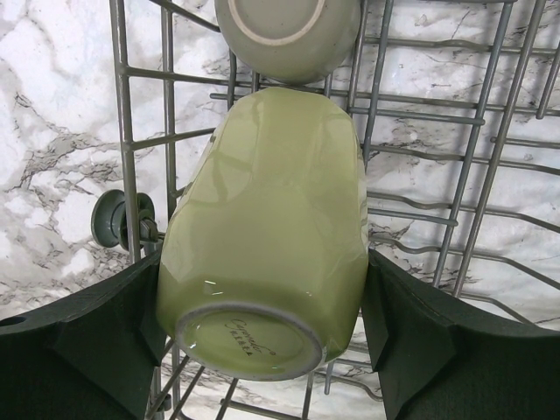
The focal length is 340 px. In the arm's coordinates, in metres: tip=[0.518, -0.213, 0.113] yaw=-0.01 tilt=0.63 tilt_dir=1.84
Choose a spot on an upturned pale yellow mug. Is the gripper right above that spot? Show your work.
Upturned pale yellow mug: at (271, 227)
Going straight down, the gripper lands at: (267, 257)
Offset right in the picture ~ 0.012 m
Offset up in the picture ~ 0.027 m
Picture right, in the arm's axes = (cos(yaw), sin(yaw)) = (cos(-0.01), sin(-0.01)) = (1.000, -0.010)
Picture up, in the arm's axes = (-sin(yaw), cos(yaw)) = (0.010, 1.000)
Move = offset right * picture right + offset up * picture up = 0.012 * (1.000, -0.010) + 0.027 * (0.010, 1.000) = (0.012, 0.027) m
Goal = tip + move = (0.518, -0.213) + (0.012, 0.027) = (0.530, -0.186) m
Distance to move = sqrt(0.012**2 + 0.027**2) = 0.030 m
Lined up (within 0.02 m)? 0.030 >= 0.02, so no
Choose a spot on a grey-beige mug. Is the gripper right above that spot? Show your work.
Grey-beige mug: at (289, 31)
Going straight down, the gripper lands at: (267, 257)
Offset right in the picture ~ 0.007 m
Offset up in the picture ~ 0.092 m
Picture right, in the arm's axes = (cos(yaw), sin(yaw)) = (cos(-0.01), sin(-0.01)) = (1.000, -0.010)
Picture up, in the arm's axes = (-sin(yaw), cos(yaw)) = (0.010, 1.000)
Move = offset right * picture right + offset up * picture up = 0.007 * (1.000, -0.010) + 0.092 * (0.010, 1.000) = (0.008, 0.092) m
Goal = tip + move = (0.518, -0.213) + (0.008, 0.092) = (0.526, -0.121) m
Distance to move = sqrt(0.008**2 + 0.092**2) = 0.092 m
Lined up (within 0.02 m)? 0.092 >= 0.02, so no
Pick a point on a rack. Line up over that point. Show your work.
Rack: at (131, 175)
Going straight down, the gripper lands at: (267, 257)
Offset right in the picture ~ -0.055 m
Offset up in the picture ~ 0.035 m
Picture right, in the arm's axes = (cos(yaw), sin(yaw)) = (cos(-0.01), sin(-0.01)) = (1.000, -0.010)
Picture up, in the arm's axes = (-sin(yaw), cos(yaw)) = (0.010, 1.000)
Move = offset right * picture right + offset up * picture up = -0.055 * (1.000, -0.010) + 0.035 * (0.010, 1.000) = (-0.055, 0.036) m
Goal = tip + move = (0.518, -0.213) + (-0.055, 0.036) = (0.463, -0.177) m
Distance to move = sqrt((-0.055)**2 + 0.036**2) = 0.066 m
Lined up to begin with (within 0.02 m)? 0.066 >= 0.02, so no
